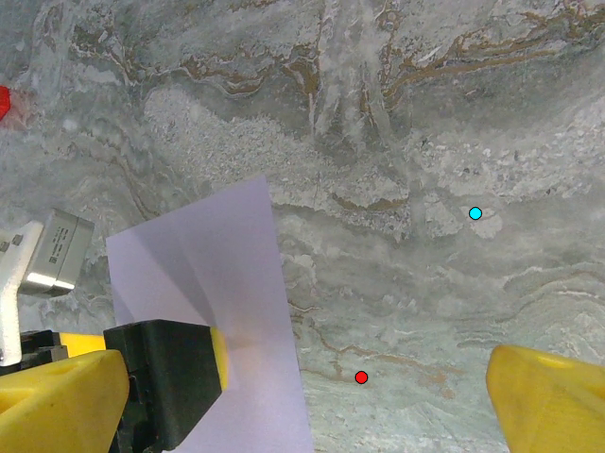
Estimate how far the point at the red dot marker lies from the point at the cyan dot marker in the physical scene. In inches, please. 4 in.
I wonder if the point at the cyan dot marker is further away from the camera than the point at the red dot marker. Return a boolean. False
